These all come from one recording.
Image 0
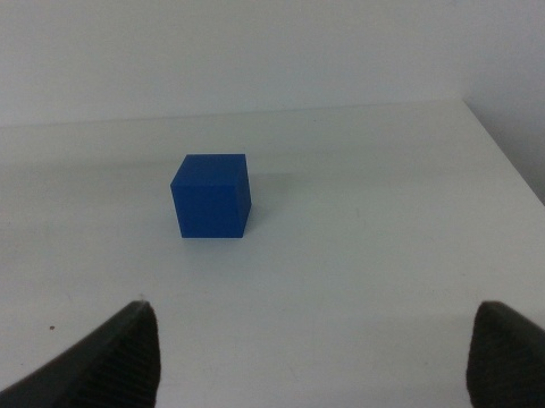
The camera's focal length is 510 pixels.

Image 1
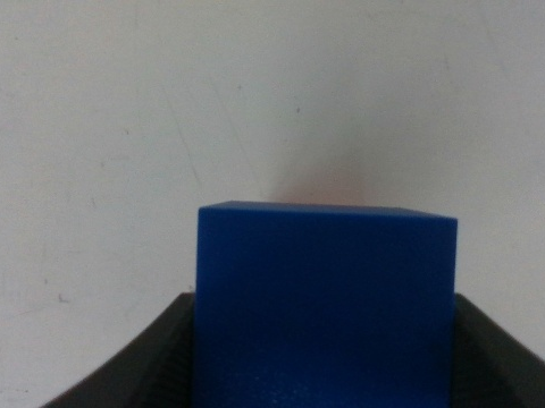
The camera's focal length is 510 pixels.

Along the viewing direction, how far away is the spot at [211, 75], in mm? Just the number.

242

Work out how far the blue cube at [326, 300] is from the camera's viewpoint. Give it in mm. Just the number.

102

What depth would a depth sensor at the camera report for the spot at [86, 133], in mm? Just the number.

241

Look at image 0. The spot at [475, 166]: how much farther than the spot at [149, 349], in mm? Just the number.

374

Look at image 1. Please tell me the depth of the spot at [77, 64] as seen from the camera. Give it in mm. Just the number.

242

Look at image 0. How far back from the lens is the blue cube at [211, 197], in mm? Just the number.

389

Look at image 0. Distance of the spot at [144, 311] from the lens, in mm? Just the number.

109

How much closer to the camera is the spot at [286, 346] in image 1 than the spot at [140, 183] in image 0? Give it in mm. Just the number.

396

